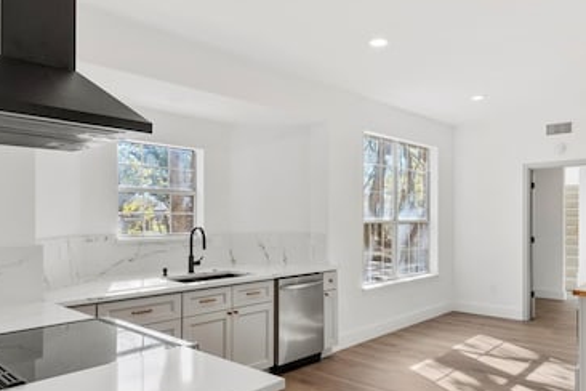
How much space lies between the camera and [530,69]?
14.1 ft

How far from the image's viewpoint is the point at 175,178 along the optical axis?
15.4 ft

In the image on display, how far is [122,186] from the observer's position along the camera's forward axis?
13.7 feet

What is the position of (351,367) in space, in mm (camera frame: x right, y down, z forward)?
(524, 1539, 4338)

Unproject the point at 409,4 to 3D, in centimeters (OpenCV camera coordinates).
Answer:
(70, -115, 297)

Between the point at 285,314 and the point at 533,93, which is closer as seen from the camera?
the point at 285,314

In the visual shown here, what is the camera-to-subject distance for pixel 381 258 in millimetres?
5765

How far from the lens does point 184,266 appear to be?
456 cm

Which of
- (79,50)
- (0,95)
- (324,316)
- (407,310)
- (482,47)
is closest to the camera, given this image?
(0,95)

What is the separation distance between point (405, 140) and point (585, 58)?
2289mm

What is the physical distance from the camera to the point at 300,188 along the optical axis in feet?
16.1

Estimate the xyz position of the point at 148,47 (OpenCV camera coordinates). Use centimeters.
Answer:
(-96, -98, 329)

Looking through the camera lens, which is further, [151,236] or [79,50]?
[151,236]

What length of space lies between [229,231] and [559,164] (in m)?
4.09

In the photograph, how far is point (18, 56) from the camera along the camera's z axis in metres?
1.67

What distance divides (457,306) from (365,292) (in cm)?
224

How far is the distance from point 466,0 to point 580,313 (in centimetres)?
209

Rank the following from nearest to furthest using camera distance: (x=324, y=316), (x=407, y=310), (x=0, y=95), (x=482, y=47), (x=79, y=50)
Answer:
(x=0, y=95)
(x=79, y=50)
(x=482, y=47)
(x=324, y=316)
(x=407, y=310)

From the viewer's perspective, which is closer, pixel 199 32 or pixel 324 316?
pixel 199 32

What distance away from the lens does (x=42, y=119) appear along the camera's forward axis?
1.53m

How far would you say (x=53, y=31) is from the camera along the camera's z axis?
174cm

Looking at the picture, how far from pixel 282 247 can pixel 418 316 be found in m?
2.23

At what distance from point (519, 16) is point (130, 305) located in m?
3.10
